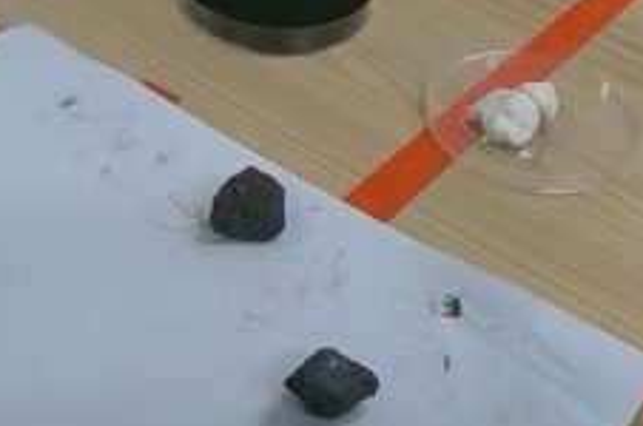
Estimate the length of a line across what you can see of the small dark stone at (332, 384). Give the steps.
Physical span ≈ 2.0 cm
Edge pixels: (307, 409), (356, 361)
Span in pixels = √((356 − 307)² + (409 − 361)²) = 69 px
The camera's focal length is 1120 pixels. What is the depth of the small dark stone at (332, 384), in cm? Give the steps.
Depth = focal length × physical span / span in pixels = 1120 × 2.0 / 69 = 32.5 cm
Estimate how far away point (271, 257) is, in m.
0.388
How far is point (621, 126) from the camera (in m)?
0.474
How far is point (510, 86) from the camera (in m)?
0.481
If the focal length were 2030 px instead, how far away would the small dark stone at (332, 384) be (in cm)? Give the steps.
Depth = focal length × physical span / span in pixels = 2030 × 2.0 / 69 = 58.8 cm
